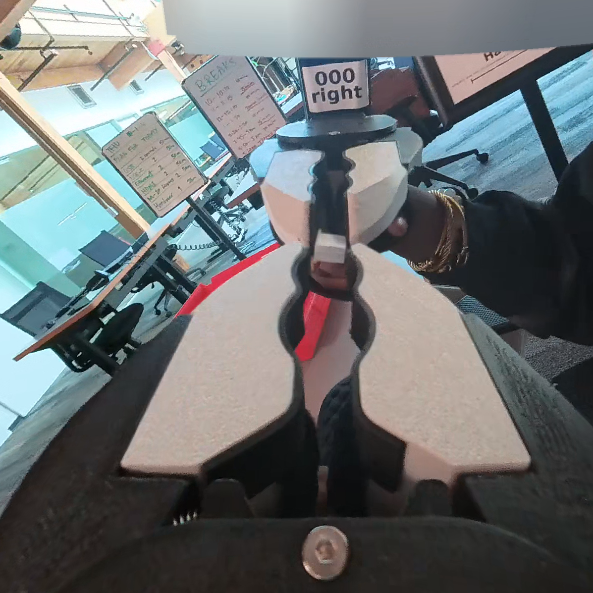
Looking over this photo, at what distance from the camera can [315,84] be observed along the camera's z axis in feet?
0.791

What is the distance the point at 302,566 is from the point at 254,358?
4.1cm

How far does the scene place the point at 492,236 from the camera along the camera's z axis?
1.001 feet

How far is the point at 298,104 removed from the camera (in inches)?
103.98

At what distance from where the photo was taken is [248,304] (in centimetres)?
9.9

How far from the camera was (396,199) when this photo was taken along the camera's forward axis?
0.161 meters

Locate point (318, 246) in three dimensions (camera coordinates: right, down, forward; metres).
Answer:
(0.009, -0.019, 0.140)

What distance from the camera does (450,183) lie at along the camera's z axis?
2105 millimetres

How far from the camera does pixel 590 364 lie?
0.322m

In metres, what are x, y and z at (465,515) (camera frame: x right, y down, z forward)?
(0.027, 0.033, 0.061)

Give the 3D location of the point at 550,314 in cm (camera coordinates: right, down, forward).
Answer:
(22.0, 1.3, 32.3)

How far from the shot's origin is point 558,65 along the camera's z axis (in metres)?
0.480

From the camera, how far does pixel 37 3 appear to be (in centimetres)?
495.4

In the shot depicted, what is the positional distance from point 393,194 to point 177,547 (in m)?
0.141
